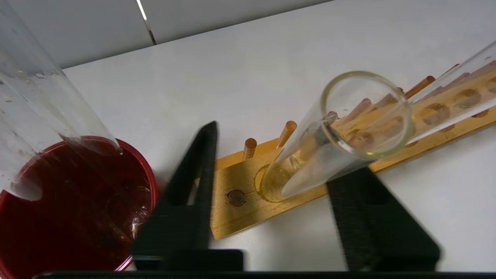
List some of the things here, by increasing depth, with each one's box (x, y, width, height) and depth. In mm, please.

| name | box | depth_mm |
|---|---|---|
| wooden test tube rack | [210, 61, 286, 178] | 135 |
| clear glass test tube | [408, 41, 88, 102] | 171 |
| red cup | [0, 137, 158, 142] | 176 |

